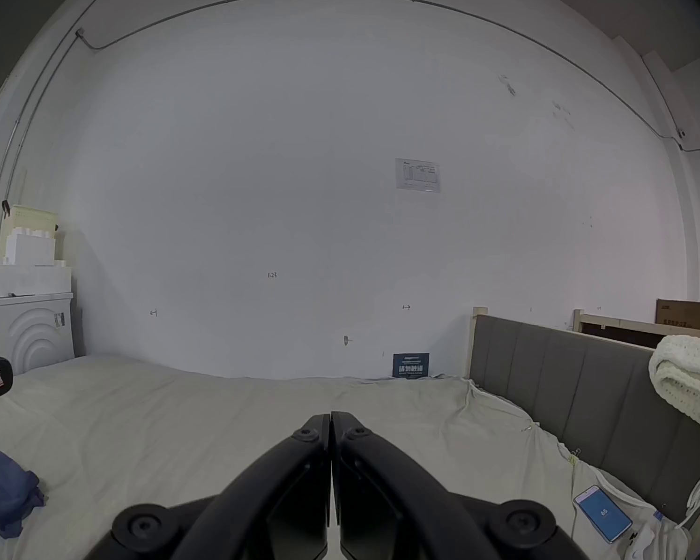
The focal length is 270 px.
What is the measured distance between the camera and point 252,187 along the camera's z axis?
3.805ft

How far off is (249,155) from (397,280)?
93.3cm

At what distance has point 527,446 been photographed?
1.622 ft

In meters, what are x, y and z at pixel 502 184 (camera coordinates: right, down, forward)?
(0.828, -0.527, 1.254)

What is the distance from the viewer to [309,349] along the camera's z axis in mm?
1155

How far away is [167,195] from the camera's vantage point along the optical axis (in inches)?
44.25

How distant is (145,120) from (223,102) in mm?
541

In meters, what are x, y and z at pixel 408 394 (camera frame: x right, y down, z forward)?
(0.227, 0.429, 0.932)

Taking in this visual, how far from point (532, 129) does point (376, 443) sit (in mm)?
1968

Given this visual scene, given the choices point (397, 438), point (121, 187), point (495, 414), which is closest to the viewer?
point (397, 438)

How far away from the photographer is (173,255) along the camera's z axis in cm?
112.0

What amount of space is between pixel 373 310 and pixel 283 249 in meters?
0.489

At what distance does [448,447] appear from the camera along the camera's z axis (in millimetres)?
566

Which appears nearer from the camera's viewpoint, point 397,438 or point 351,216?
point 397,438

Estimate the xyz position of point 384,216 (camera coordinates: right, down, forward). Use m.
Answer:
(0.159, -0.292, 1.203)

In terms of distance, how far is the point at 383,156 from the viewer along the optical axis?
121.2cm

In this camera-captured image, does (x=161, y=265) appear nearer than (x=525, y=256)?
Yes

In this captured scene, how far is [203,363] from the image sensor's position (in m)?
1.111

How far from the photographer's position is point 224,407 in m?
0.740

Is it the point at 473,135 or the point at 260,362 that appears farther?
the point at 473,135

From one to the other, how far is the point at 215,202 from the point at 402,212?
89.2cm

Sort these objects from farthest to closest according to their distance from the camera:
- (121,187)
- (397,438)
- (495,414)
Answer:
(121,187) → (495,414) → (397,438)

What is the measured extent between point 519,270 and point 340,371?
1.070 meters
